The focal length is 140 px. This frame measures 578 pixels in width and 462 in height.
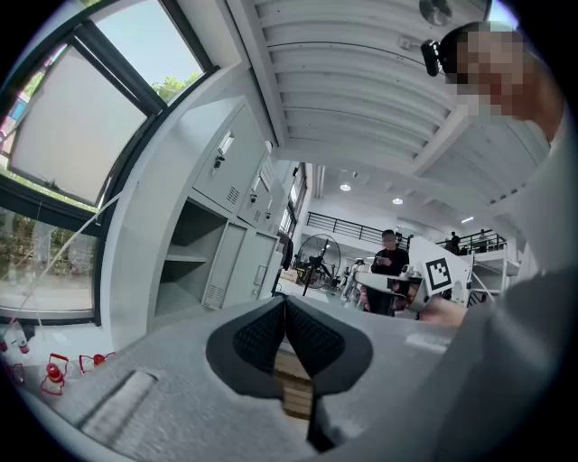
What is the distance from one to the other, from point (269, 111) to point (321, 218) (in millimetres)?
5297

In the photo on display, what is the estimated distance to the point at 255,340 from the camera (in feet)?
0.221

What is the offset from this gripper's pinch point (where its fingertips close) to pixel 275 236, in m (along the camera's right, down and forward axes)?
(-0.069, -0.018, 0.521)

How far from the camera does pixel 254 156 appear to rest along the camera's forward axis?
63.9cm

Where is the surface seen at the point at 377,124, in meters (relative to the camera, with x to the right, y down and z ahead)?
(1.021, -1.200, 1.148)

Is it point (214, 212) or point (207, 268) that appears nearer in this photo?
point (214, 212)

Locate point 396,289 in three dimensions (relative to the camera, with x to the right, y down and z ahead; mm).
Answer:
(197, 109, 198)

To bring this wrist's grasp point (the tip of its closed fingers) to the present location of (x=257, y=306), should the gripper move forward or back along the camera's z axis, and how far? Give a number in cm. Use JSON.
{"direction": "back", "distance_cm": 2.4}

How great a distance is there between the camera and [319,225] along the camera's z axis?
20.330 ft

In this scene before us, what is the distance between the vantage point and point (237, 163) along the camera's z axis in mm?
539

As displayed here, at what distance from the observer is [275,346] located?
0.087 metres

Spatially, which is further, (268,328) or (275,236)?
(275,236)

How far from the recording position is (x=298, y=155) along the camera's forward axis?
183.9 cm

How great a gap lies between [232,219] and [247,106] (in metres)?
0.529

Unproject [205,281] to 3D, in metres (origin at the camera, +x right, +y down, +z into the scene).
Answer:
(-0.392, 0.251, 0.568)

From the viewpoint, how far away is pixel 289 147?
5.953 feet

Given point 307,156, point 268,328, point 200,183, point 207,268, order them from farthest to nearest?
point 307,156 → point 207,268 → point 200,183 → point 268,328

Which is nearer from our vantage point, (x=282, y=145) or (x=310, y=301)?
(x=310, y=301)

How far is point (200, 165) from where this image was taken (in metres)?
0.370

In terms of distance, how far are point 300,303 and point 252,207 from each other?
0.731m

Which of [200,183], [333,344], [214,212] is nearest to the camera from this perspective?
[333,344]

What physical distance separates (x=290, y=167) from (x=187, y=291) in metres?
2.691

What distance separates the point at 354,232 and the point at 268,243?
624.6 cm

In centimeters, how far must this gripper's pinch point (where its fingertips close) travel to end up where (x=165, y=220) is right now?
42.8

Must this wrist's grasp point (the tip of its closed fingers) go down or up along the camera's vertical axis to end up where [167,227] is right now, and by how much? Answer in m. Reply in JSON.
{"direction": "up", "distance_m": 0.058}

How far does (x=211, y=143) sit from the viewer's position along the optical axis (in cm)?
38.2

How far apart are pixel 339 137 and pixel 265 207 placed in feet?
4.934
